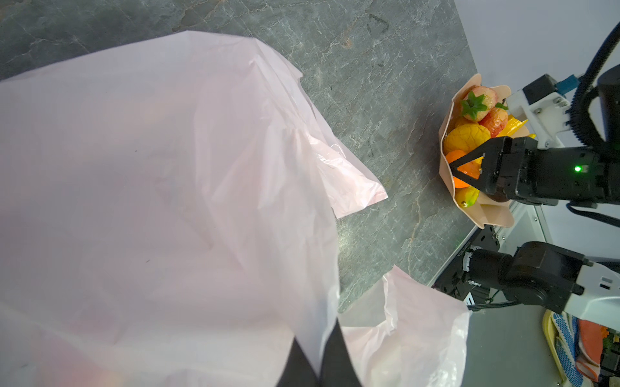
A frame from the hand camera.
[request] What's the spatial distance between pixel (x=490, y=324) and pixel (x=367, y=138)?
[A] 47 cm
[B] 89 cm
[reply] [A]
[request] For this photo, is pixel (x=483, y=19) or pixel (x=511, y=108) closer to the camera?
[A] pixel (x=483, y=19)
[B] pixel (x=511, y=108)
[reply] [B]
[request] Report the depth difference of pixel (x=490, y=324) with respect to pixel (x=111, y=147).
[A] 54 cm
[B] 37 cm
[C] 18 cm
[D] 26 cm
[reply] [D]
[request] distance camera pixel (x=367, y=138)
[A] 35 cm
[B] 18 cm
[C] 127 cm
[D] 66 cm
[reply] [A]
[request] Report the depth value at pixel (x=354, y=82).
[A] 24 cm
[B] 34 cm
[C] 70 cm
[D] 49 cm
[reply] [B]
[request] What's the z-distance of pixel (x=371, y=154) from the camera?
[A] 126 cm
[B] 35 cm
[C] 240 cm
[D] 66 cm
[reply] [B]
